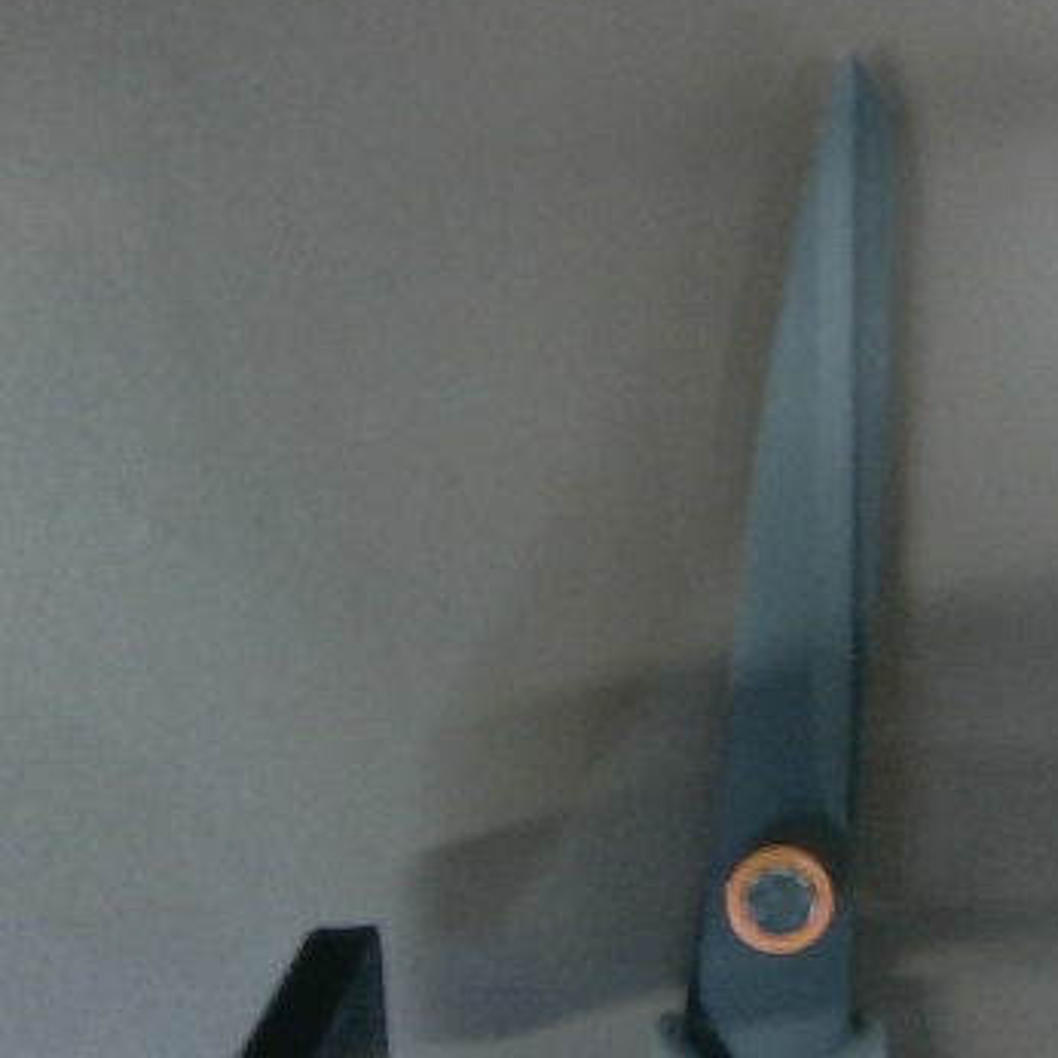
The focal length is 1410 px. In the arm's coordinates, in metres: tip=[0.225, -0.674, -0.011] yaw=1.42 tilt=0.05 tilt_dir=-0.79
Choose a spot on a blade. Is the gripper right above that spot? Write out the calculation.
Blade: at (778, 1013)
Where the gripper would land: (802, 959)
Offset right in the image ≈ -0.003 m
Offset up in the image ≈ 0.002 m
Image right, in the arm's axes = (cos(yaw), sin(yaw)) = (cos(1.42), sin(1.42)) = (0.150, 0.989)
Image up, in the arm's axes = (-sin(yaw), cos(yaw)) = (-0.989, 0.150)
Move = offset right × image right + offset up × image up = -0.003 × (0.150, 0.989) + 0.002 × (-0.989, 0.150) = (-0.002, -0.003) m
New position = tip + move = (0.225, -0.674) + (-0.002, -0.003) = (0.223, -0.677) m
Length of the move = √((-0.002)² + (-0.003)²) = 0.004 m
Lined up (within 0.02 m)? 0.004 < 0.02, so yes
